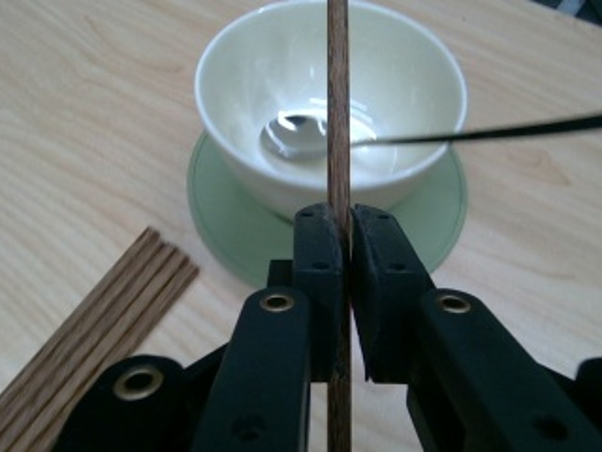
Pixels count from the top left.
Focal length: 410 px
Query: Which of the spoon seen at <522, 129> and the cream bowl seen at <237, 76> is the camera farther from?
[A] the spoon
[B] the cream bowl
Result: B
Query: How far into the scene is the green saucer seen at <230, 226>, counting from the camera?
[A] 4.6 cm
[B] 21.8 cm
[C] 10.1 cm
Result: B
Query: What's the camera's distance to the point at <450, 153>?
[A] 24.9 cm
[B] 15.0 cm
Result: A
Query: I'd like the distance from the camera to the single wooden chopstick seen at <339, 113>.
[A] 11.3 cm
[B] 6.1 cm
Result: A
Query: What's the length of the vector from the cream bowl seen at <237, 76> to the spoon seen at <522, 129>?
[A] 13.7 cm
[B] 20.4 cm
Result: A
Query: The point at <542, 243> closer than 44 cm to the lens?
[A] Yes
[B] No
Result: A
